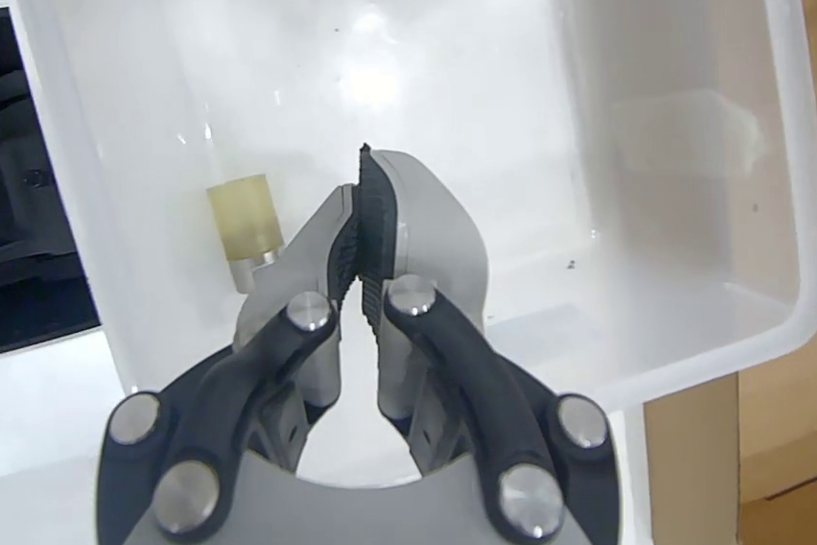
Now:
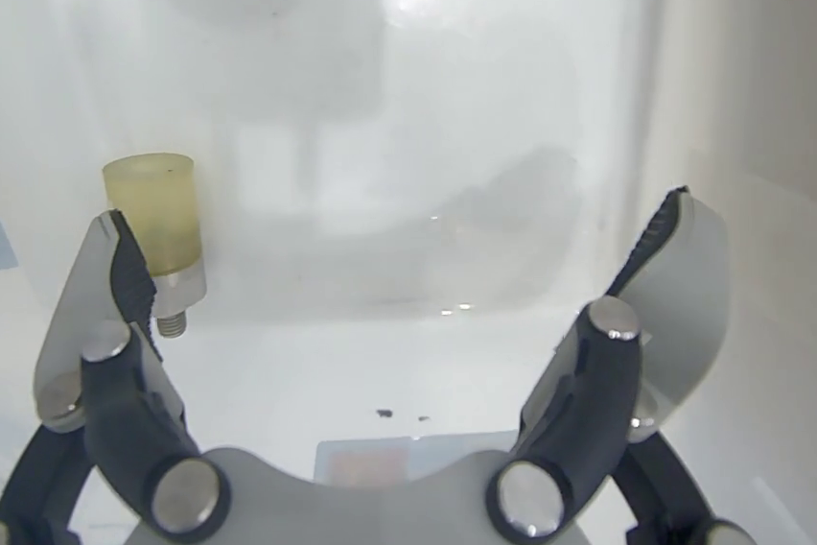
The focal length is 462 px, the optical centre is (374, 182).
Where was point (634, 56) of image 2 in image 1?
[562, 68]
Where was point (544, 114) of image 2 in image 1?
[512, 114]
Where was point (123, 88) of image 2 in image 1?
[224, 128]
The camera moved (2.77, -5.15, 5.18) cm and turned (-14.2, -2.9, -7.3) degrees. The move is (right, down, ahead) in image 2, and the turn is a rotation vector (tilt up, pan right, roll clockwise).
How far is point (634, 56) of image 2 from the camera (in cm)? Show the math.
Match in image 1: (562, 68)
Lens distortion: too large to triangulate
Depth by eye ≈ 13.5 cm
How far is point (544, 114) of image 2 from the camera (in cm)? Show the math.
Match in image 1: (512, 114)
Lens distortion: small
With the camera's turn undone = (512, 114) rotated by (14.2, 2.9, 7.3) degrees = (564, 10)
Disparity in y = 10 - 114 = -104 px
Pixels from centre = 10 - 182 = -172 px
Depth = (focal length · move down - pixels from centre · move ahead) / disparity = (462 · (-5.15) - (-172) · 5.18) / (-104) = (-2379.3 - (-890.96)) / (-104) = -1488.34 / (-104) = 14.3 cm
